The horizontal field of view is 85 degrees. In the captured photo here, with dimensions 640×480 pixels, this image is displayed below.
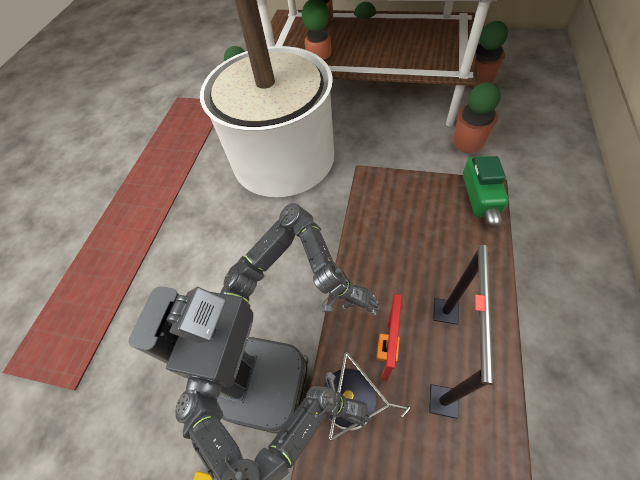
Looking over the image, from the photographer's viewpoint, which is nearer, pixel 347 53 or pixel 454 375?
pixel 454 375

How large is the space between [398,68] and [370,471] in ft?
9.128

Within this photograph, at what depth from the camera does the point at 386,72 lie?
2827 millimetres

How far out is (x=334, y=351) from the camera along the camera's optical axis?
1.418m

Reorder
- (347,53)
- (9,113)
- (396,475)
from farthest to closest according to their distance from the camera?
(9,113) > (347,53) > (396,475)

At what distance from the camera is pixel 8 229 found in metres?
2.934

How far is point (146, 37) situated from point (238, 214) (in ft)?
10.570

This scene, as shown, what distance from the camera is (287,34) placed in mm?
3257

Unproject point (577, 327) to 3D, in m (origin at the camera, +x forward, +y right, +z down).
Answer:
(2.135, 1.572, 0.534)

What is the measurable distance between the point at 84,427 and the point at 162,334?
159.9 centimetres

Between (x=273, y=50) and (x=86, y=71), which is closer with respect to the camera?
(x=273, y=50)

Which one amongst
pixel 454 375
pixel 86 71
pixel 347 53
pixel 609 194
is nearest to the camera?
pixel 454 375

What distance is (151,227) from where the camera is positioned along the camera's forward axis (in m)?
2.794

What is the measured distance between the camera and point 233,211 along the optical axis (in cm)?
283.2

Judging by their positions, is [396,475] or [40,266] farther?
[40,266]

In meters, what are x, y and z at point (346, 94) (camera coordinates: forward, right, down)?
(3.485, 0.264, -1.449)

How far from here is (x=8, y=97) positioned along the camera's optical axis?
3964 millimetres

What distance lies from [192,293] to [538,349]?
2.074 meters

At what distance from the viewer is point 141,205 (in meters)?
2.925

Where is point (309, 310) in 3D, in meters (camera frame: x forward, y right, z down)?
(2.337, -0.070, 0.471)

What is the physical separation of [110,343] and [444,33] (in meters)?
3.594

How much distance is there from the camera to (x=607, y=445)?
71.49 inches

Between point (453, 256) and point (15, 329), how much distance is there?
2921mm
